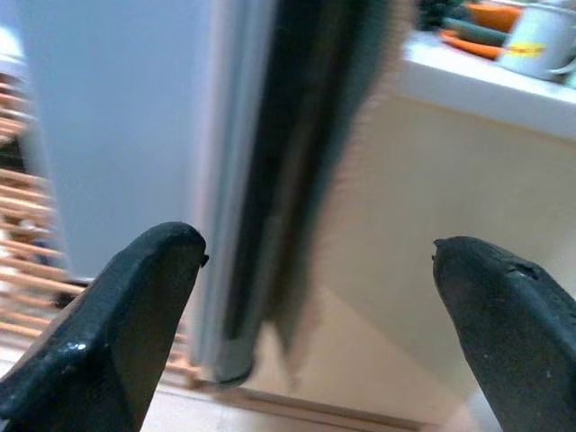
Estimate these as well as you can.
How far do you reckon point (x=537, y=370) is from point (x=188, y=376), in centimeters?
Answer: I'd say 90.0 centimeters.
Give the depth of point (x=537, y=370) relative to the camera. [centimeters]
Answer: 6.4 centimeters.
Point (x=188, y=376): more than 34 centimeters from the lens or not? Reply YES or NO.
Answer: YES
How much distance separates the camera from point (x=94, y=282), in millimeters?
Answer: Its depth is about 68 millimeters.
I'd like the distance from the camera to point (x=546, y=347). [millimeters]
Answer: 62 millimeters, roughly.
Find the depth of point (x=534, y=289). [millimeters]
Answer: Around 67 millimeters.
